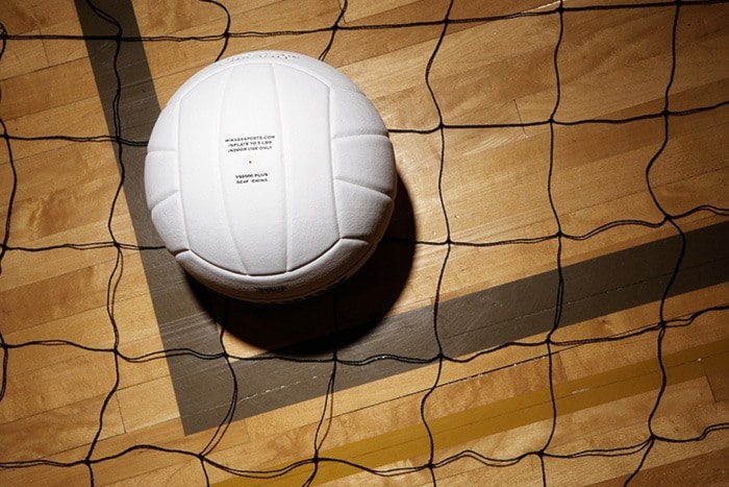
The white volleyball at 270,176 appears at a camera distance of 71.2cm.
Side to side, the width of the white volleyball at 270,176 is about 21.0cm.
